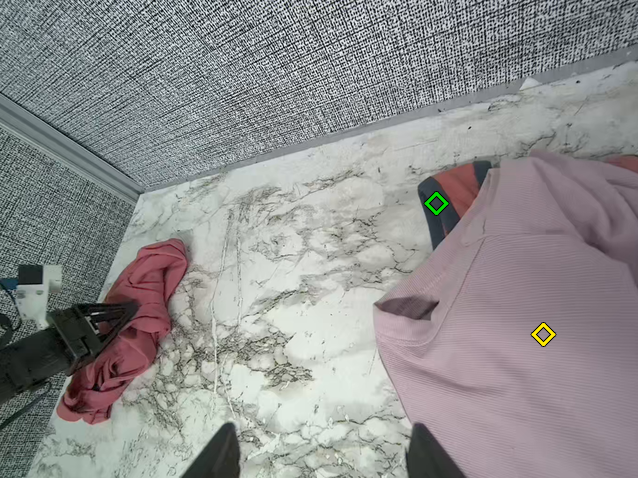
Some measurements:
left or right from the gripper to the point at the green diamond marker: right
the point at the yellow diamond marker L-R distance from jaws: right 137 mm
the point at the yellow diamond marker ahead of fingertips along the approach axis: 90 mm
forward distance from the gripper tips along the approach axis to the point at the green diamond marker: 258 mm
